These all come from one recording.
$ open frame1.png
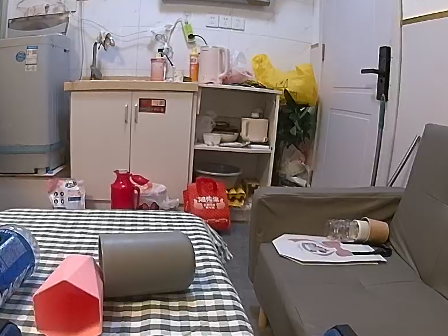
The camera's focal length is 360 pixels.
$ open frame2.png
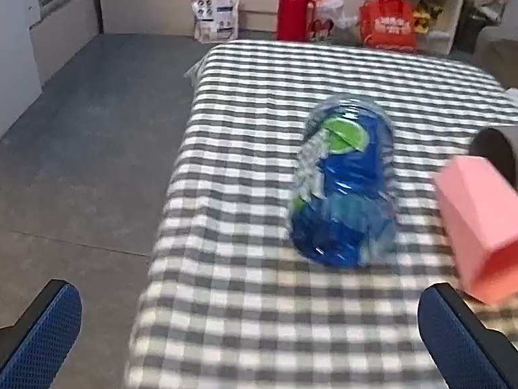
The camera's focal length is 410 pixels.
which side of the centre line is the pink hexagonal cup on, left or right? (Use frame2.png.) Right.
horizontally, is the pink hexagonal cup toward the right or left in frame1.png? Left.
